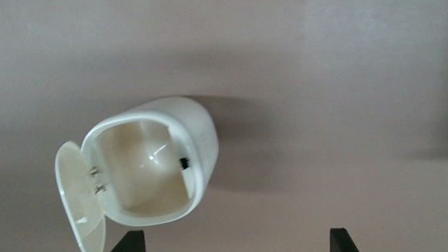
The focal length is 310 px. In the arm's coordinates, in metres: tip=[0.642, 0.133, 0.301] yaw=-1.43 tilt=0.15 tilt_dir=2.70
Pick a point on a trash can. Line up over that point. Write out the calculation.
Trash can: at (155, 159)
Spot straight below the gripper: (271, 103)
Gap right in the image ≈ -0.156 m
Gap up in the image ≈ -0.065 m
Image right, in the arm's axes = (cos(yaw), sin(yaw)) = (cos(-1.43), sin(-1.43)) = (0.140, -0.990)
Image up, in the arm's axes = (-sin(yaw), cos(yaw)) = (0.990, 0.140)
Move = gap right · image right + gap up · image up = -0.156 · (0.140, -0.990) + (-0.065) · (0.990, 0.140) = (-0.086, 0.145) m
Goal = tip + move = (0.642, 0.133) + (-0.086, 0.145) = (0.556, 0.278) m
Length of the move = √((-0.086)² + 0.145²) = 0.169 m
Lined up already (within 0.02 m)? 0.169 ≥ 0.02, so no
